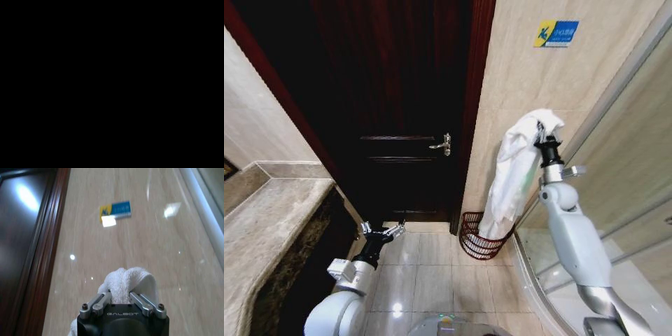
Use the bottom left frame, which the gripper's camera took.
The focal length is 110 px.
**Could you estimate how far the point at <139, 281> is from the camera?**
177 millimetres.

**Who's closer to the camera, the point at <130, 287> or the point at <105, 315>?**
The point at <105, 315>.

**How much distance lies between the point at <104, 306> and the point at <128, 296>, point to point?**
44 millimetres.

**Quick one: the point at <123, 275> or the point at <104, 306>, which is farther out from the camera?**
The point at <123, 275>.

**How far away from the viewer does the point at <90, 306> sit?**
131 millimetres.

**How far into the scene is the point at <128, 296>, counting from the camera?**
167 millimetres.

